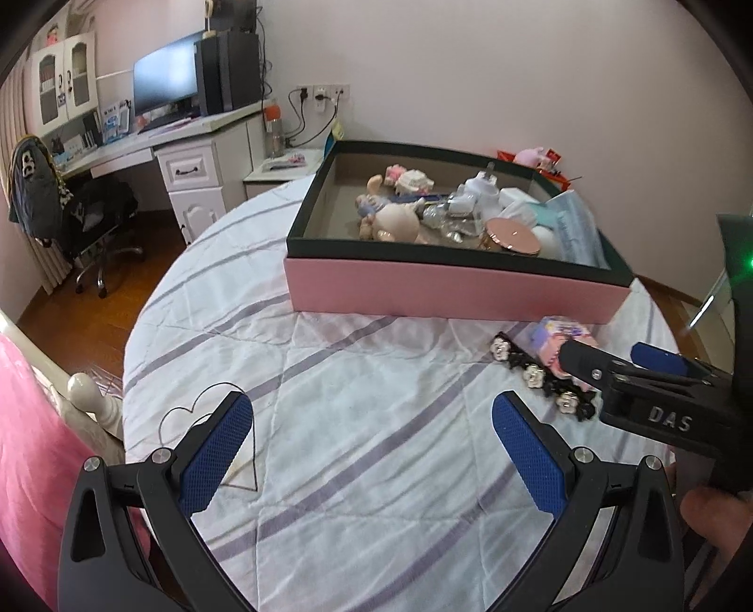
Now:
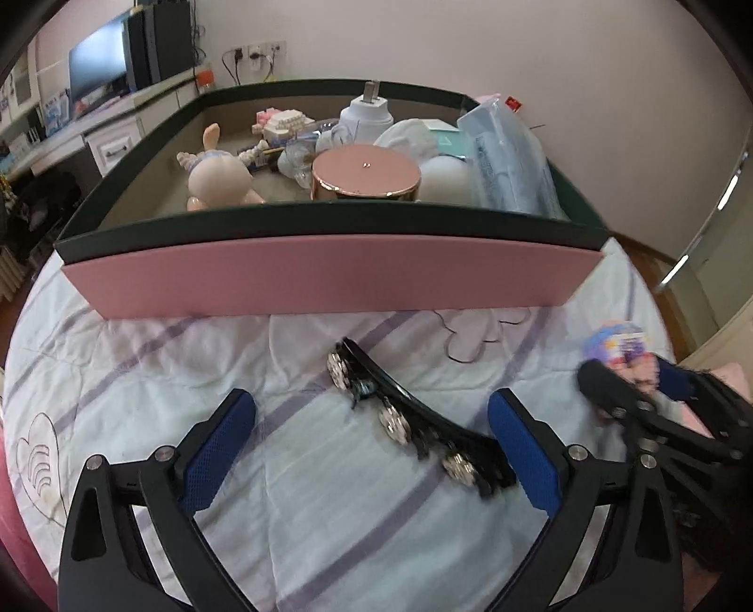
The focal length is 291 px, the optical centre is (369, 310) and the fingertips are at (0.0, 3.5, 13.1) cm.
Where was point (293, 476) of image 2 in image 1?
[483, 410]
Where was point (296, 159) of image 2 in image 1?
[442, 215]
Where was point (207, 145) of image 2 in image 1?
[372, 190]
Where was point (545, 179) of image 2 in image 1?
[596, 242]
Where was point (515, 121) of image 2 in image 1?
[579, 201]
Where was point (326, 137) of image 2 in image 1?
[461, 202]
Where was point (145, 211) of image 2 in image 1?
[318, 231]
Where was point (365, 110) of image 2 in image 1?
[485, 186]
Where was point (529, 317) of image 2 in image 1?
[588, 331]
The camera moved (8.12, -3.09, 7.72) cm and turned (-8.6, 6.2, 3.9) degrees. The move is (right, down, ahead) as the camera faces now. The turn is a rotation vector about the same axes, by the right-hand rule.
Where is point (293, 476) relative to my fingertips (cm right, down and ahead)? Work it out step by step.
Same point in image 1: (483, 410)
Lens distortion: too large to triangulate
Depth ≈ 9.1 cm
Right of the camera ≈ -2.8 cm
Down from the camera ≈ 6.1 cm
Offset = (right, down, depth) - fingertips = (-2.8, 6.1, 9.1) - (0.0, 3.5, 13.1) = (-2.8, 2.6, -4.0) cm
Would the fingertips close on that exact spot? maybe
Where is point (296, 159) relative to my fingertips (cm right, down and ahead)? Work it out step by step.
Same point in image 1: (442, 215)
Lens distortion: too large to triangulate
Depth ≈ 17.4 cm
Right of the camera ≈ -4.9 cm
Down from the camera ≈ -10.2 cm
Offset = (right, down, depth) - fingertips = (-4.9, -10.2, 17.4) - (0.0, 3.5, 13.1) = (-4.9, -13.7, 4.3) cm
Would the fingertips close on that exact spot? no
